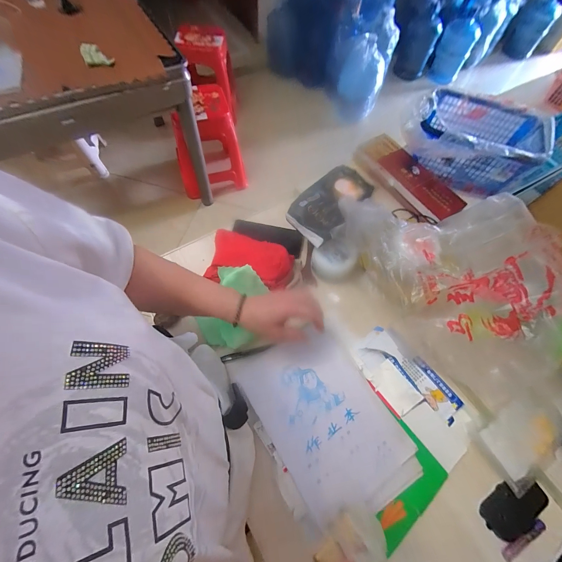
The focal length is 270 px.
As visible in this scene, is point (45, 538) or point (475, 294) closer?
point (45, 538)

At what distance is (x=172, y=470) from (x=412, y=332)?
0.39 metres

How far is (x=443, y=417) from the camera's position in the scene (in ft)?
1.57

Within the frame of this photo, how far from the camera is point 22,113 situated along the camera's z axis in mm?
882

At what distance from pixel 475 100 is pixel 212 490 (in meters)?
0.92

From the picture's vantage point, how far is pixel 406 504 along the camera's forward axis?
0.42 metres

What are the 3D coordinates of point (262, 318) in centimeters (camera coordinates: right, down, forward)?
(-2.7, 5.5, 40.0)

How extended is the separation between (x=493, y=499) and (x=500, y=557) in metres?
0.07

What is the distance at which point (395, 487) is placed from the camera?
0.41 m

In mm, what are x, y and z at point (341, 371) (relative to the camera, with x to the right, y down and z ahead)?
(111, 165, 490)

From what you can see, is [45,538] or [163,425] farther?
[163,425]

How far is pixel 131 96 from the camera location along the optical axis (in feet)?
3.29

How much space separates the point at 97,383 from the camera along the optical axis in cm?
18.1

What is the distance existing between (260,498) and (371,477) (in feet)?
0.78

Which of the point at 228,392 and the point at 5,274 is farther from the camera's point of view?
the point at 228,392

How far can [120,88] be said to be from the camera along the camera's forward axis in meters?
1.00

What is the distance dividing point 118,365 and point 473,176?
81.0 centimetres

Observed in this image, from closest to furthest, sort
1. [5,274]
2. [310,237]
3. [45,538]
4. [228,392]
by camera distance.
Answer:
[45,538] → [5,274] → [228,392] → [310,237]

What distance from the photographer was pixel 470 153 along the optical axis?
0.59 meters

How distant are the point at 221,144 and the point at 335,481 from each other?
2.35 m

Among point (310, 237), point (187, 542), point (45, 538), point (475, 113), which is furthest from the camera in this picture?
point (475, 113)

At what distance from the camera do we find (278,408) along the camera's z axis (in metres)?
0.46

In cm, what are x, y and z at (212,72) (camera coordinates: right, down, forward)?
(-52.7, -159.9, 205.9)
